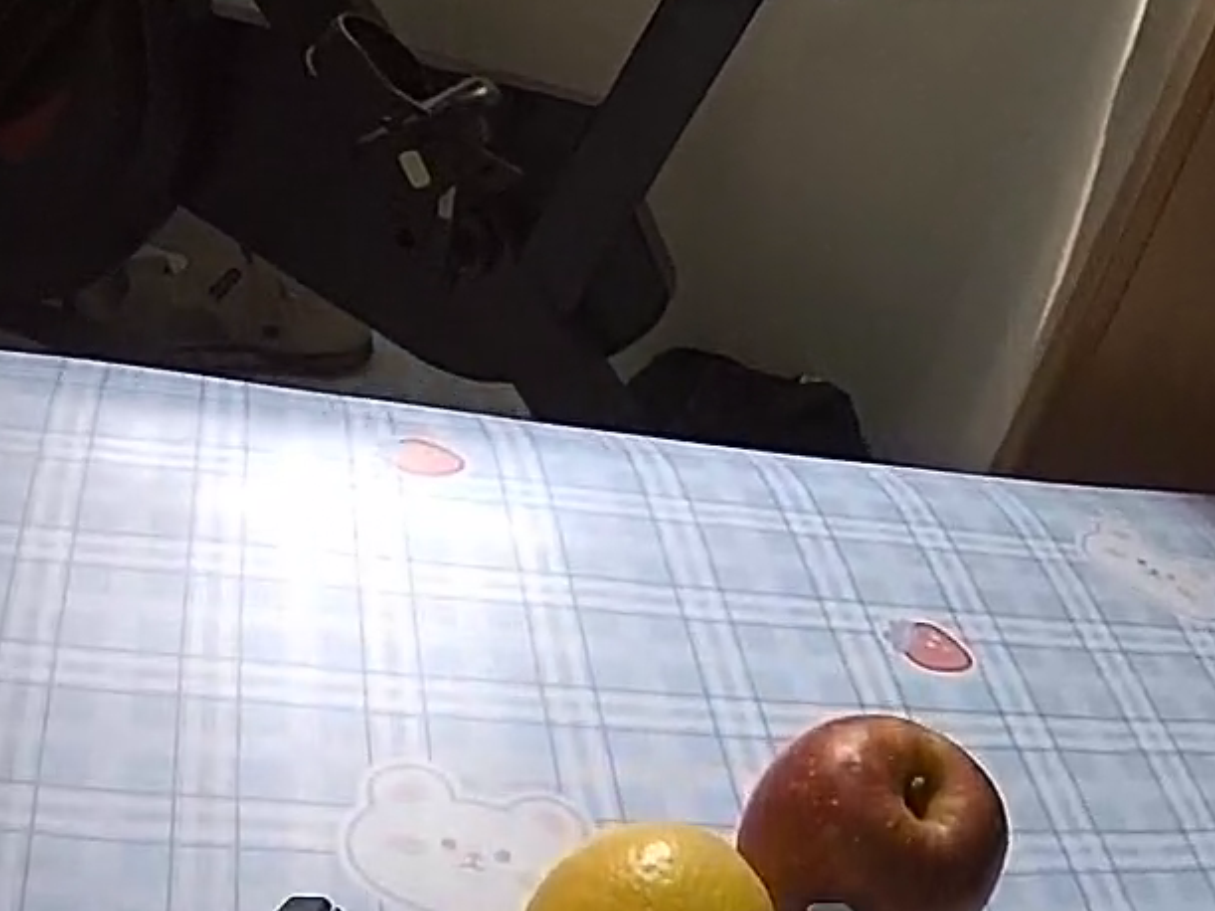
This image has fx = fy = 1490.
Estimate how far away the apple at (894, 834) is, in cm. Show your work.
Physical size ≈ 6.5 cm
Edges: (750, 794), (1003, 865)
Size in the image = √((1003 - 750)² + (865 - 794)²) = 263 px
Depth = focal length · physical size / size in the image = 1490 · 6.5 / 263 = 36.8 cm
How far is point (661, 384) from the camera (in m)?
1.360
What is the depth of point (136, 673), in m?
0.391
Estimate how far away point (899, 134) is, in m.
1.269
